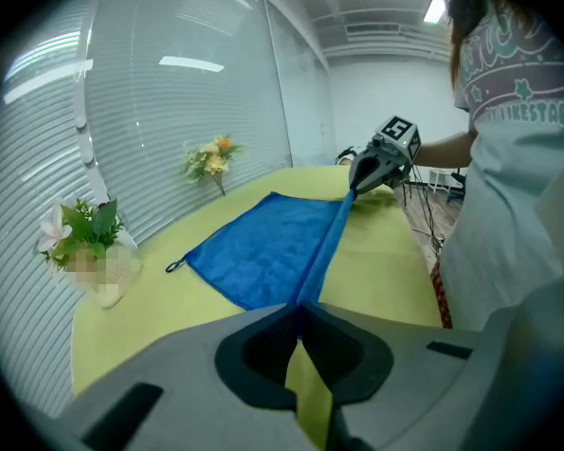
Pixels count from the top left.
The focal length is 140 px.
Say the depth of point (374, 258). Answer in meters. The z-distance from the camera to point (374, 258) is 0.163 meters.
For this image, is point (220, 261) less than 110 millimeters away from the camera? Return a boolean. False
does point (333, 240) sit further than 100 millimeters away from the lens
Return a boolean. True
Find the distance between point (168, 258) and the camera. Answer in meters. Point (168, 258) lies at roughly 0.250 meters from the camera.
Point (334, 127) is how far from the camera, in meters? Point (334, 127) lies at roughly 2.285 meters from the camera.
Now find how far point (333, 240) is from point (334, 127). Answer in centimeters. The real-world distance between point (334, 127) and point (333, 240) is approximately 292.8 centimeters.
